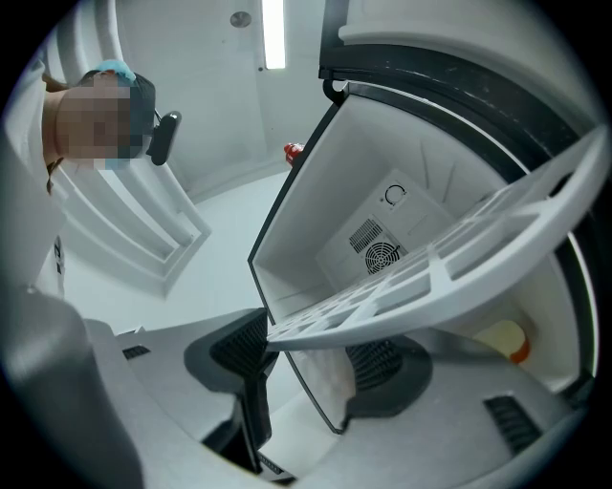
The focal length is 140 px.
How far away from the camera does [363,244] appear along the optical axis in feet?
1.036

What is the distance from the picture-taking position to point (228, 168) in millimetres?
1942

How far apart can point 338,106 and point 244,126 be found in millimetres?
2204

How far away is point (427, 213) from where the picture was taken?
0.716 ft

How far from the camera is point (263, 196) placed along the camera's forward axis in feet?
4.460

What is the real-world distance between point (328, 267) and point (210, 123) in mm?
2257

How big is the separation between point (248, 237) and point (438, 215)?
1130 millimetres

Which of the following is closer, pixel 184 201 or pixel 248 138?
pixel 184 201

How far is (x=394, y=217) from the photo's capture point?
0.265 metres

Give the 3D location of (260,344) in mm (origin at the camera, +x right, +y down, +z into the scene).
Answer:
(-31, 71, 84)

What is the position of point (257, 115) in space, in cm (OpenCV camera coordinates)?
(-66.4, -169.7, 154.8)

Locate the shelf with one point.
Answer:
[477,278]

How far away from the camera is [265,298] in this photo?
297 mm

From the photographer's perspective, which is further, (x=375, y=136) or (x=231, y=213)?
(x=231, y=213)

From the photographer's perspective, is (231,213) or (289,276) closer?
(289,276)

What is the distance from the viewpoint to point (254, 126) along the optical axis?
1655mm

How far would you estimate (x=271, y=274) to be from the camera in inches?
13.35

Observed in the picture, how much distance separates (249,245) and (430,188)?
1.076 metres
